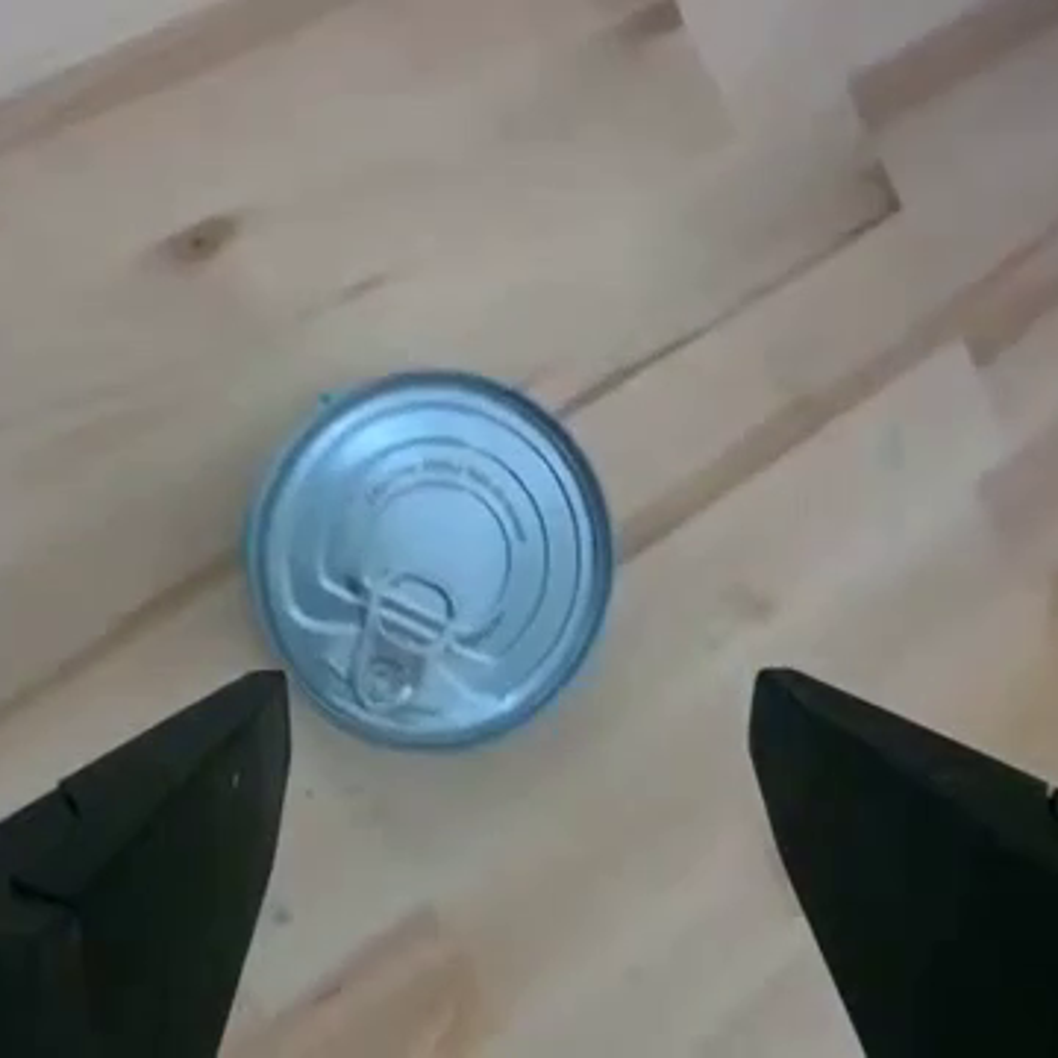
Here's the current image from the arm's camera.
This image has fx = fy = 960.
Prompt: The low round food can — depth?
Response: 8.5in

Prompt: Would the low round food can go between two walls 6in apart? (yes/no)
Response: yes

